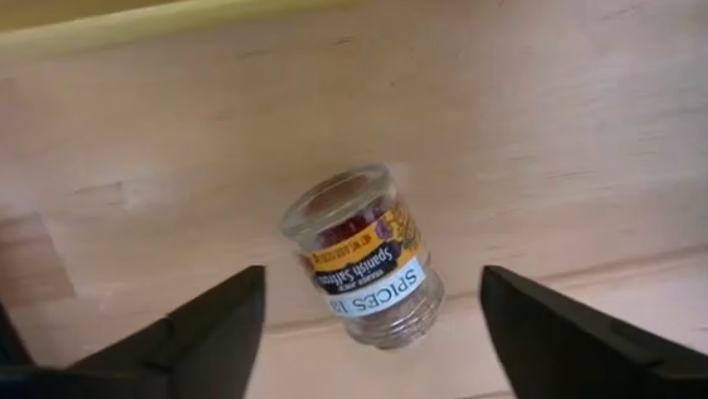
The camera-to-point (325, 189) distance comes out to 145 millimetres.
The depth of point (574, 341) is 72 millimetres.
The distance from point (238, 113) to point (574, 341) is 124 millimetres.
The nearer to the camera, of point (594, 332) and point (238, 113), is point (594, 332).
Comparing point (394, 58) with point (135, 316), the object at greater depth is point (135, 316).
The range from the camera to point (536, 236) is 167 millimetres.
